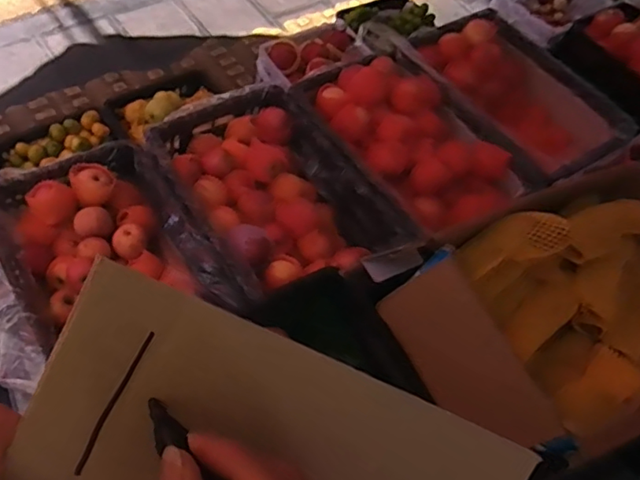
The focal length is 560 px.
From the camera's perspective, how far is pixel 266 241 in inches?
41.68

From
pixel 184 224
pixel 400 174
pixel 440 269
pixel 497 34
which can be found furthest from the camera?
pixel 497 34

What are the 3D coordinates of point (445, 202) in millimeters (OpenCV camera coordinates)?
(256, -78, 1280)

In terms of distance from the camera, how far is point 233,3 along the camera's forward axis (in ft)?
7.75

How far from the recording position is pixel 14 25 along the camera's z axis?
2.00 metres

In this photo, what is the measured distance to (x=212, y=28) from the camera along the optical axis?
2.26 meters

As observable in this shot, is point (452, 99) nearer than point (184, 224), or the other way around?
point (184, 224)

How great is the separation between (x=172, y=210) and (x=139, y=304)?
2.739ft

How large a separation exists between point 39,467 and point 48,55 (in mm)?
2101

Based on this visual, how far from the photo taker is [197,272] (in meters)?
1.01

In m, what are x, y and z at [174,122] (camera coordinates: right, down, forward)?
(-0.298, -0.239, 1.114)

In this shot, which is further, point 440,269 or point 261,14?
point 261,14

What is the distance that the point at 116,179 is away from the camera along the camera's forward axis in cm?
108.6

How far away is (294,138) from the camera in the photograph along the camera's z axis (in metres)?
1.27

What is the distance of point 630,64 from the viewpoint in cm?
236.0

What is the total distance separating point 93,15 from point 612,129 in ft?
5.83

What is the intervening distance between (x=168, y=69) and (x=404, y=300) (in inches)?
60.10

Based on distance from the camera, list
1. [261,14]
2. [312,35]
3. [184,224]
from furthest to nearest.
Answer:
1. [261,14]
2. [312,35]
3. [184,224]

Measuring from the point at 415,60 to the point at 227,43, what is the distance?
3.630 ft

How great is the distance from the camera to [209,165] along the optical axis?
3.761 ft

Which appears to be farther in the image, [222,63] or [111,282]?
[222,63]

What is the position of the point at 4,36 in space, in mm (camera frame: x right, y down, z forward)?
(-1181, -766, 1960)

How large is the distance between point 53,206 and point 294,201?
47.2 cm
